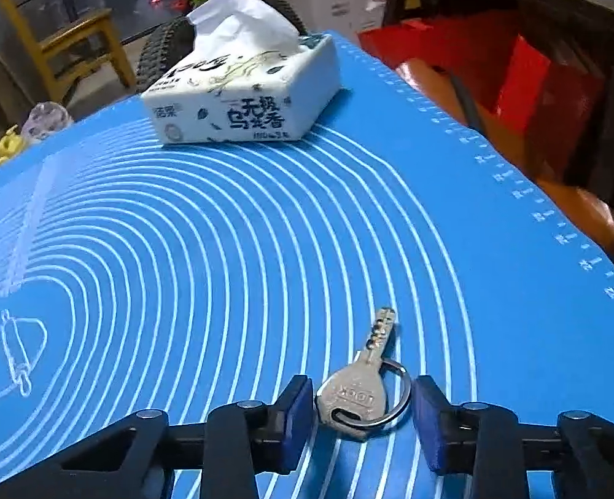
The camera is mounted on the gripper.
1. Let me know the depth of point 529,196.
The depth is 225 millimetres.
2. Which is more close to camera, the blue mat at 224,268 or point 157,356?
Point 157,356 is closer to the camera.
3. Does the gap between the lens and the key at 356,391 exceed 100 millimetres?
Yep.
